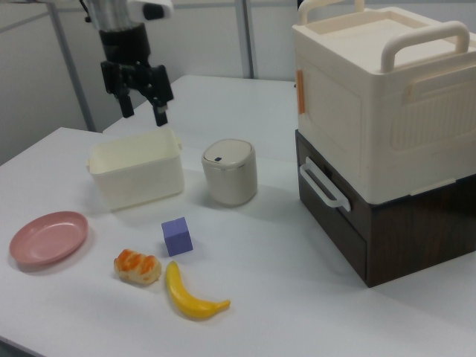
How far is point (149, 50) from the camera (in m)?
0.753
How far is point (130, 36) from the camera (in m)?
0.711
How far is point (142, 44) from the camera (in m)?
0.730
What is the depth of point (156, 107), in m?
0.768
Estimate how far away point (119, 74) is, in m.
0.769
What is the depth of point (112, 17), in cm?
68.6
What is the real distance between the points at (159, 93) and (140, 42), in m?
0.085
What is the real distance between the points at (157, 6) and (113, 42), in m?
0.089
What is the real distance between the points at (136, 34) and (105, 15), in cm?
5.4
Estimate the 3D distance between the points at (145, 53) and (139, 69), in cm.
2.7
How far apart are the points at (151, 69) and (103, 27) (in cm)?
9.4
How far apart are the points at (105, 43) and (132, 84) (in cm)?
8.1
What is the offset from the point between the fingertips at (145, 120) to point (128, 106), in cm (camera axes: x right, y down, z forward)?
-3.5, -2.7, 1.7
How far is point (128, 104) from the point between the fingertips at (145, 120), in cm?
4.9
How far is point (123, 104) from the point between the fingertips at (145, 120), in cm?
5.1
